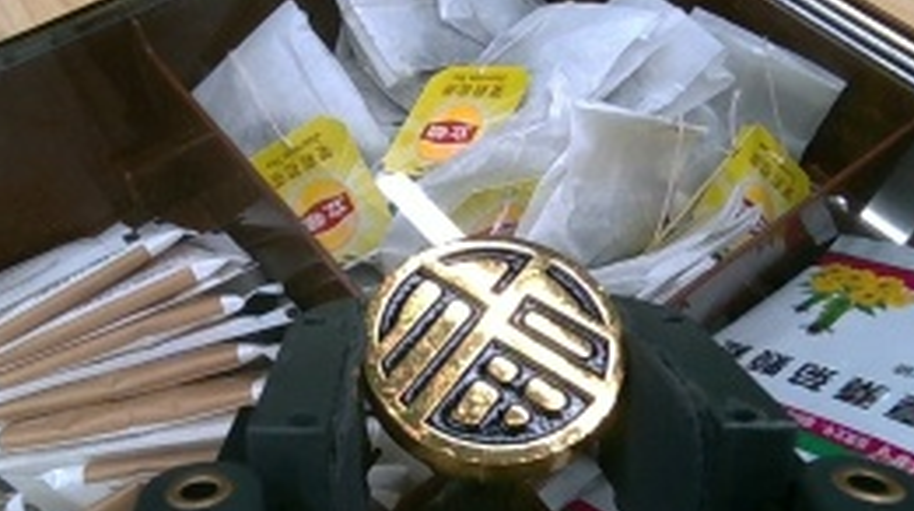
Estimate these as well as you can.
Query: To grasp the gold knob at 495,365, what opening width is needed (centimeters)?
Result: Around 2.8 cm
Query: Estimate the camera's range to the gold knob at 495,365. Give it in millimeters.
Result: Around 84 mm
